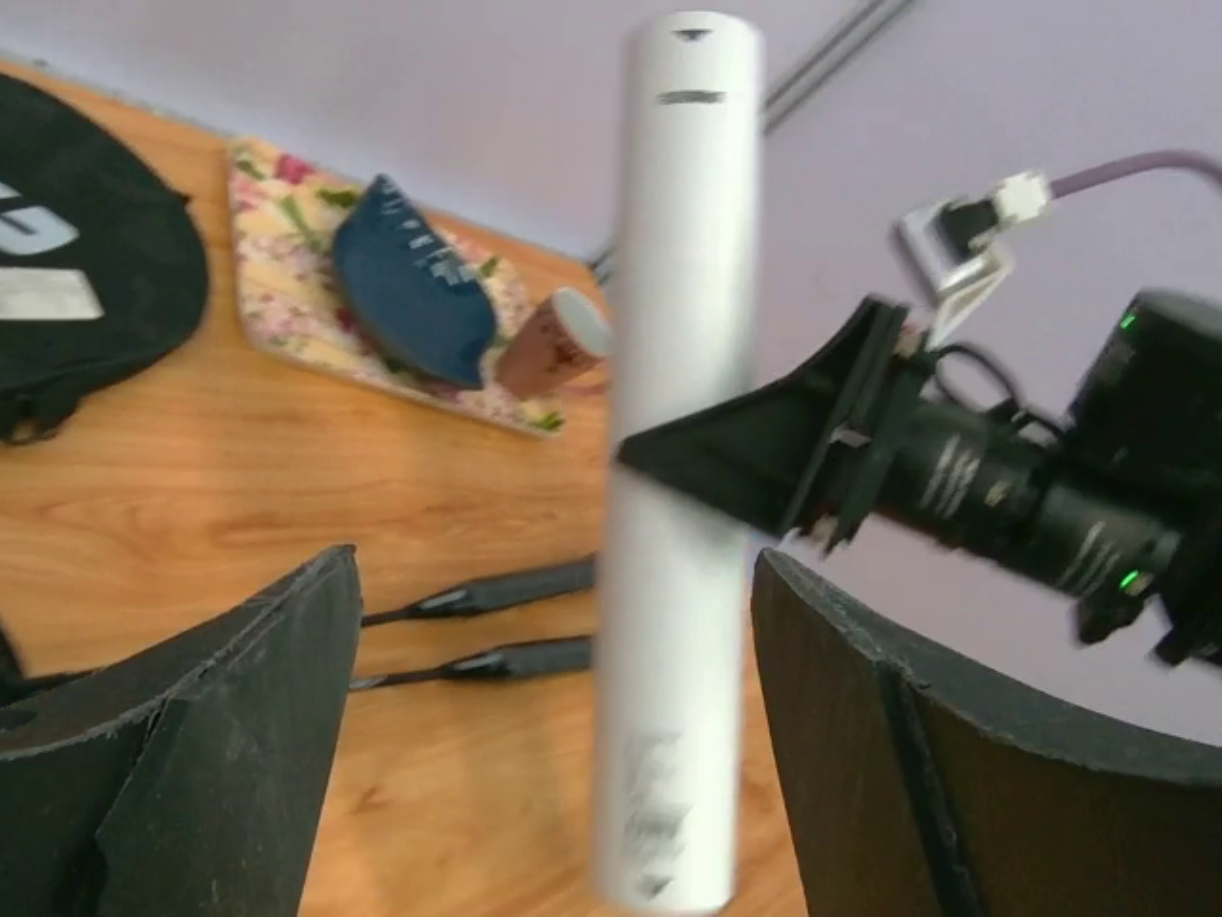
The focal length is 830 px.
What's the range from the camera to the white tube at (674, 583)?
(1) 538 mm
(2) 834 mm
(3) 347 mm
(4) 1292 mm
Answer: 3
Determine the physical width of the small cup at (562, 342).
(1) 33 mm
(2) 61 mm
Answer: 2
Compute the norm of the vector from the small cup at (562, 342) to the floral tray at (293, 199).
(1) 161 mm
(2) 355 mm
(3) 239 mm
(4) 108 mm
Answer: 3
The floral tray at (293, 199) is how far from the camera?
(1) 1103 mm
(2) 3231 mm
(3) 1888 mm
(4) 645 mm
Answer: 4
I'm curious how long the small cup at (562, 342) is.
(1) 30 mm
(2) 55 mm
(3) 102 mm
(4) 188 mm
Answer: 3
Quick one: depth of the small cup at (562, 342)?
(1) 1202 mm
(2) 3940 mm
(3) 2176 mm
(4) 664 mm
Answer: 4
